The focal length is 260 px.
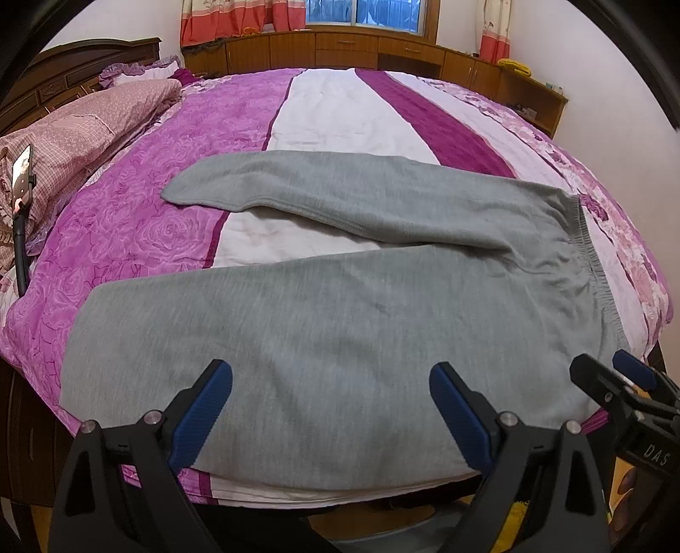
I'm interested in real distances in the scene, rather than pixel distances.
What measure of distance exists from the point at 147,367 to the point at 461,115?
0.866m

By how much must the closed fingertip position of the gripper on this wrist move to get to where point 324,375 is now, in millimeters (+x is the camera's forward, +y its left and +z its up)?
(33, 2, -21)

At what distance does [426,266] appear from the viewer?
214 mm

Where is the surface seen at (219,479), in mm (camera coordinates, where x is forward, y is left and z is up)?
(132, 74, -129)

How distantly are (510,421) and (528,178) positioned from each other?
1.667ft

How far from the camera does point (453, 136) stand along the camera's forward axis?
428 millimetres

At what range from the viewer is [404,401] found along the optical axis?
153 mm

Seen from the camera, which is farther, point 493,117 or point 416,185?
point 493,117

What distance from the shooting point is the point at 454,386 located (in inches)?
3.54

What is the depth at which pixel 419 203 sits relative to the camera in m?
0.276

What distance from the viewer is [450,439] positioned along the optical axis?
138 millimetres

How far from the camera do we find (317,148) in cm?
36.5

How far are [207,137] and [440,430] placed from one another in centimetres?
58.3

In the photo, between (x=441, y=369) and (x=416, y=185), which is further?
(x=416, y=185)

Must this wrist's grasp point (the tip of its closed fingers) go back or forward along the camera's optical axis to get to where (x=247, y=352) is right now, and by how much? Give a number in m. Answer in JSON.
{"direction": "forward", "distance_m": 0.039}

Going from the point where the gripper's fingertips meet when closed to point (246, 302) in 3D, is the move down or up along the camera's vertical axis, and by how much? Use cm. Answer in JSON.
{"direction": "up", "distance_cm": 2.6}

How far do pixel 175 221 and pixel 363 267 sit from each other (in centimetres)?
21.5

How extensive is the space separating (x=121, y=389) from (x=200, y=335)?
0.083 meters

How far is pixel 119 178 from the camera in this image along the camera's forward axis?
0.345 m

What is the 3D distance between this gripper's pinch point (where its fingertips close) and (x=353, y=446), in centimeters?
6.3

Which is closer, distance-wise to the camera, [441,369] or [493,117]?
[441,369]

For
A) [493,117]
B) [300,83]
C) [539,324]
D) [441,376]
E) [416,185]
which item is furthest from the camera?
[300,83]

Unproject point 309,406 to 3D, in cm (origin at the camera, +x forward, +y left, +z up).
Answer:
(15.1, 1.2, -7.2)

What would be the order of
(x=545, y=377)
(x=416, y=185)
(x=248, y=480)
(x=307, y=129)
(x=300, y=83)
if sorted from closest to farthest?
(x=248, y=480), (x=545, y=377), (x=416, y=185), (x=307, y=129), (x=300, y=83)

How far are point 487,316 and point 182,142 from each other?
0.592m

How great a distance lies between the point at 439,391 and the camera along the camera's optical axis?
102 millimetres

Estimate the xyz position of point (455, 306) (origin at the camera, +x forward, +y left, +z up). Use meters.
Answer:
(0.193, -0.103, -0.013)
